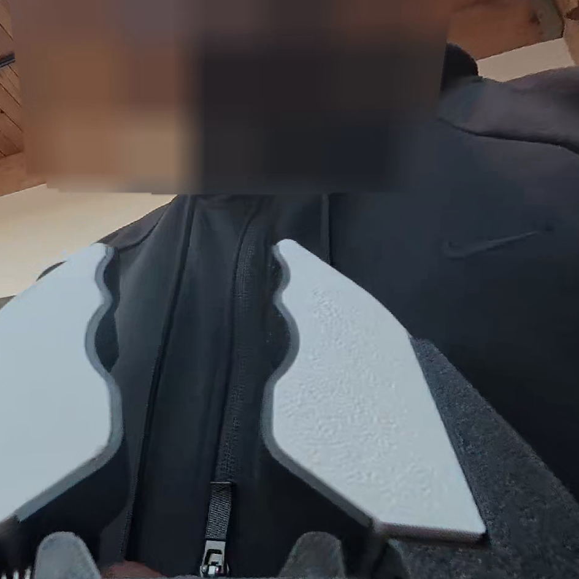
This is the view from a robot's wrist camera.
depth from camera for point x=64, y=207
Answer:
256.0 cm.
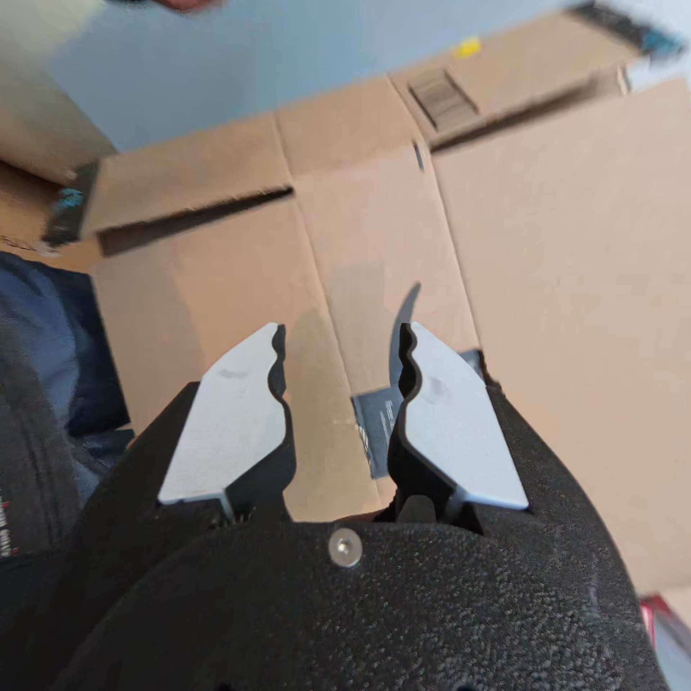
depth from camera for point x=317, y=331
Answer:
26.2 cm.
